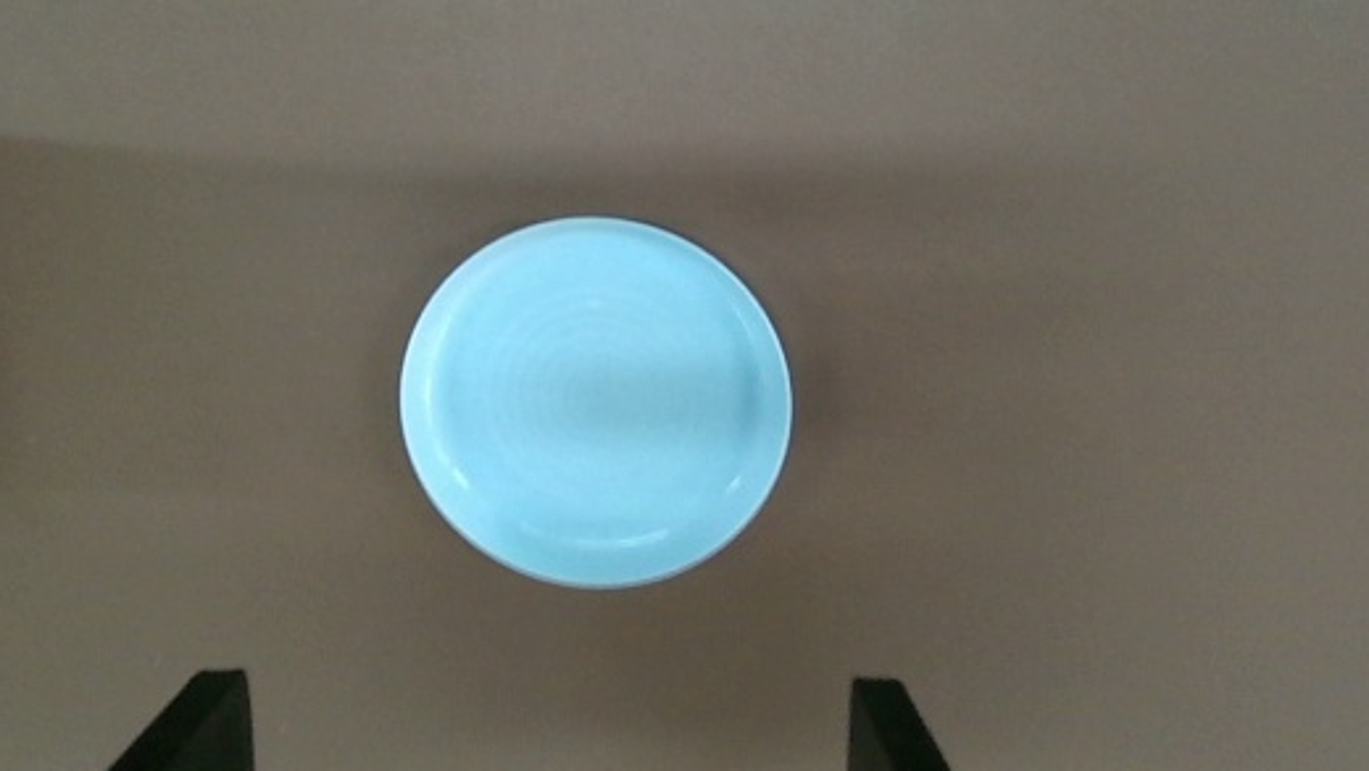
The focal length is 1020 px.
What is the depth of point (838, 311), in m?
0.489
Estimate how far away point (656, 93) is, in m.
0.464
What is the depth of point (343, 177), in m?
0.483
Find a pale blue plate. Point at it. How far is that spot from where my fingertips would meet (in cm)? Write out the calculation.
Where the fingertips would meet: pixel (560, 703), depth ≈ 16.4 cm
Pale blue plate: pixel (596, 382), depth ≈ 49.4 cm
Ahead = object depth - fingertip depth = 49.4 - 16.4 = 33.0 cm
Right of the fingertips ≈ -0.5 cm
Down from the fingertips ≈ -3.6 cm
Distance = √(ahead² + right² + down²) = √(33.0² + (-0.5)² + (-3.6)²) = 33.2 cm
